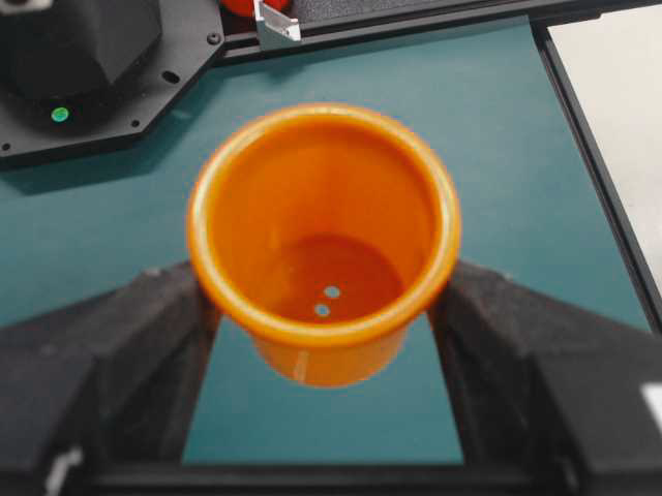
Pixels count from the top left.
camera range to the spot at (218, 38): 44 cm.
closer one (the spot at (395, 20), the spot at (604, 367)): The spot at (604, 367).
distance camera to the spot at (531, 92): 44 cm.
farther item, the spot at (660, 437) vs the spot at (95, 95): The spot at (95, 95).
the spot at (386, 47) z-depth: 45 cm.
